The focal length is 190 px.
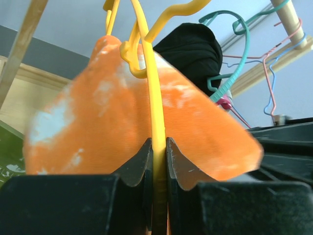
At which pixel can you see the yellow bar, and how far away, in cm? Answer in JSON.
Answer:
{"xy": [155, 98], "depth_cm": 12.7}

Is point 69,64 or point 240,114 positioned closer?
point 69,64

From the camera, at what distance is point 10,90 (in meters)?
0.482

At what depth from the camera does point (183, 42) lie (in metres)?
0.429

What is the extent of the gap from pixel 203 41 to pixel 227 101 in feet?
0.491

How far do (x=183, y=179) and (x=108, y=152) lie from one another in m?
0.097

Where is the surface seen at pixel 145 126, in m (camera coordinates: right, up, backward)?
(-0.011, -0.007, -0.157)

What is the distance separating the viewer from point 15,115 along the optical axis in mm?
458

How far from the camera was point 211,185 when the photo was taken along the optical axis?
33mm

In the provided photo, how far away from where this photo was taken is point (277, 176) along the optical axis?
6.41 inches

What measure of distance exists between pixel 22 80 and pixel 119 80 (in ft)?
1.562

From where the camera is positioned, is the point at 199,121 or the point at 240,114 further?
the point at 240,114

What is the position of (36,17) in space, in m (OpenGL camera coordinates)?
(-0.179, 0.147, -0.276)

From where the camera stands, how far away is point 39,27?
60.5 centimetres

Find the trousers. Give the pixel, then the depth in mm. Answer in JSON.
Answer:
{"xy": [92, 127], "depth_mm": 171}

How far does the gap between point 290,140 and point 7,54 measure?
0.681 metres

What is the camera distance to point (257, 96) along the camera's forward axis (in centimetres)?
82.6

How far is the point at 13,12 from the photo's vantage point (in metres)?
0.548

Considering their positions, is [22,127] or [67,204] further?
[22,127]
